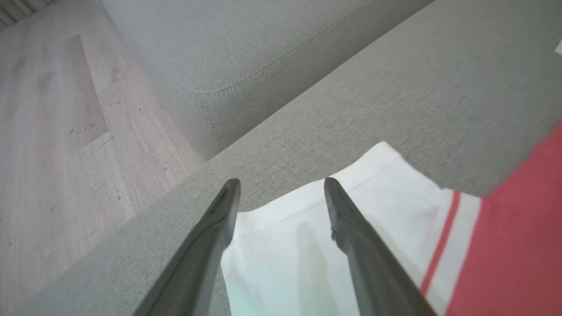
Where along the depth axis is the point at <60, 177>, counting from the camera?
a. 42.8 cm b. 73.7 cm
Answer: b
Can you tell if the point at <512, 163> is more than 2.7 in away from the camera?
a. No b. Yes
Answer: b
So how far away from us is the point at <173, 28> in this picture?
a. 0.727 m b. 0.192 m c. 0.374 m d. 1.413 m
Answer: c
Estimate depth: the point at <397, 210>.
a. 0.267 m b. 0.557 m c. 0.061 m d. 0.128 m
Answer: d
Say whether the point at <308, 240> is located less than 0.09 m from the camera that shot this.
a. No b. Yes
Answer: a
